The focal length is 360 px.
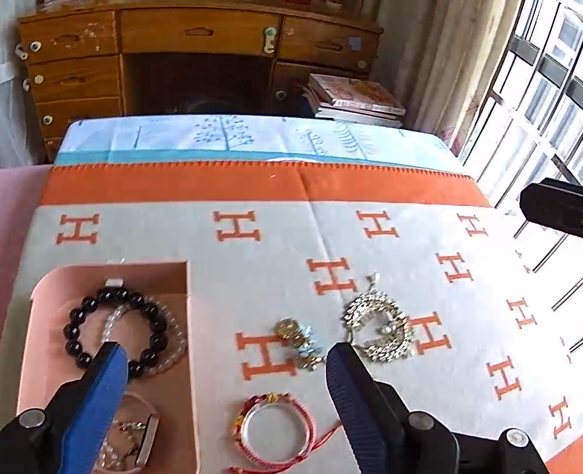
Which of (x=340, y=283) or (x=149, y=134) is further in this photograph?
(x=149, y=134)

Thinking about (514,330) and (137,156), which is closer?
(514,330)

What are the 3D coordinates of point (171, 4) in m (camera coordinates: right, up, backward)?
(-0.314, 0.699, -0.852)

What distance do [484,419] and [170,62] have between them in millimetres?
1420

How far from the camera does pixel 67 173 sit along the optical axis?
383 millimetres

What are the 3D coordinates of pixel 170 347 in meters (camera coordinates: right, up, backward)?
(-0.098, -0.091, -0.272)

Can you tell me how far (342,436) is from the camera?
258mm

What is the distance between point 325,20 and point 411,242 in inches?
34.59

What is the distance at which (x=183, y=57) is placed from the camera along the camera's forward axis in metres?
1.195

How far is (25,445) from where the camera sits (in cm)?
5.0

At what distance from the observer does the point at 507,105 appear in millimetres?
858

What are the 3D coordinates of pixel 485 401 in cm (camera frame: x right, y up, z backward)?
(21.0, -16.1, -30.3)

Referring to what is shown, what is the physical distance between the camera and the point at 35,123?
1.068 metres

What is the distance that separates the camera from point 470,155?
1.107 meters

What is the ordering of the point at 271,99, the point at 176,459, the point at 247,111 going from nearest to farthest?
the point at 176,459 → the point at 271,99 → the point at 247,111

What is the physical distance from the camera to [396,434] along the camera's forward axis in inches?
2.80

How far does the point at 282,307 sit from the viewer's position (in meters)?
0.327

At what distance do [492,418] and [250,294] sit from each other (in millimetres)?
286

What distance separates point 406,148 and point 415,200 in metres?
0.144

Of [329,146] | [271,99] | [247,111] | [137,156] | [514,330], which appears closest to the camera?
[514,330]

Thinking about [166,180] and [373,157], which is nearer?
[166,180]

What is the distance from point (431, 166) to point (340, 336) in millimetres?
380

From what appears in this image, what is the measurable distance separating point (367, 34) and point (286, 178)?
87.9cm
